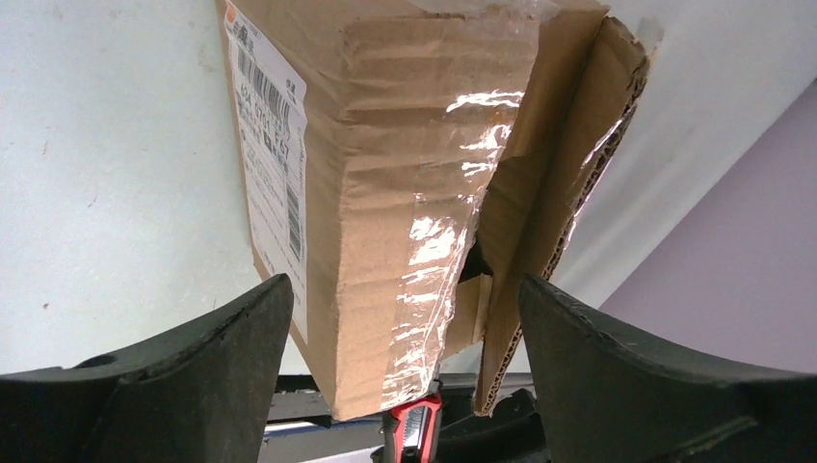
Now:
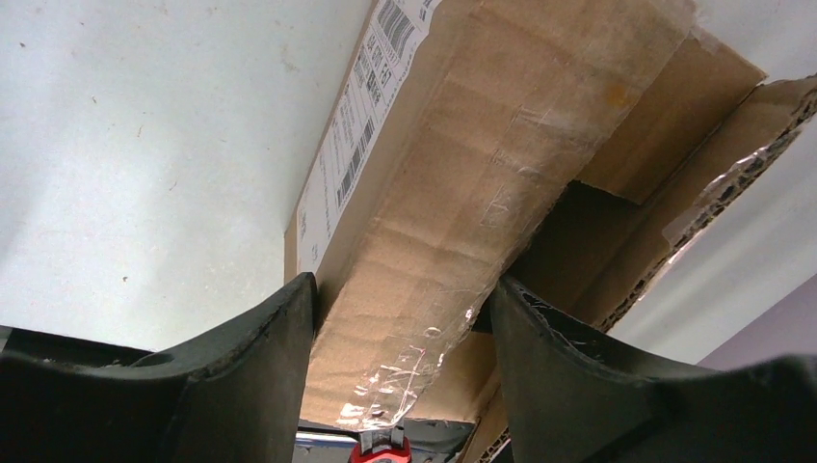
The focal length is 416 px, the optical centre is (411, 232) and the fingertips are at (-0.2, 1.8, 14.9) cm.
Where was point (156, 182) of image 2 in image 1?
[72, 200]
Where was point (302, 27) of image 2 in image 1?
[217, 28]
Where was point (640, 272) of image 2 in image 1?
[558, 230]
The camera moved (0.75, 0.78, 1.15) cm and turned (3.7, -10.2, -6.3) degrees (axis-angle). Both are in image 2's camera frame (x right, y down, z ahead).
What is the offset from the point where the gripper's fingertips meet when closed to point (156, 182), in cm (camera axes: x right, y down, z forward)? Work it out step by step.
Match in image 1: (72, 200)
Lens distortion: small
Without the rotation = (72, 200) rotated by (-3.7, 10.2, 6.3) degrees = (185, 200)
Shift in x = 185 - 156 = 29 px
Pixels from centre = 185 - 411 = -226 px
Depth = (focal length * move right - pixels from centre * move ahead) / shift = (416 * 0.75 - (-226) * 1.15) / 29 = (312 - (-259.9)) / 29 = 571.9 / 29 = 19.7 cm
Right of the camera = (x - centre x) * depth / focal length = (156 - 411) * 19.7 / 416 = -12.1 cm
Down from the camera = (y - centre y) * depth / focal length = (182 - 232) * 19.7 / 416 = -2.4 cm
Offset = (right, down, depth) - fingertips = (-12.1, -2.4, 19.7) - (-0.2, 1.8, 14.9) = (-11.9, -4.2, 4.8) cm
Between the fingers? no
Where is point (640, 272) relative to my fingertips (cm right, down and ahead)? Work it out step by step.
Match in image 1: (558, 230)
Lens distortion: small
Without the rotation = (558, 230) rotated by (-3.7, 10.2, 6.3) degrees = (646, 280)
Shift in y = 280 - 272 = 8 px, too small to triangulate
Depth by eye ~ 13.2 cm
Right of the camera = (x - centre x) * depth / focal length = (640 - 411) * 13.2 / 416 = 7.3 cm
Down from the camera = (y - centre y) * depth / focal length = (272 - 232) * 13.2 / 416 = 1.3 cm
Offset = (right, down, depth) - fingertips = (7.3, 1.3, 13.2) - (-0.2, 1.8, 14.9) = (7.5, -0.5, -1.7) cm
Between the fingers? no
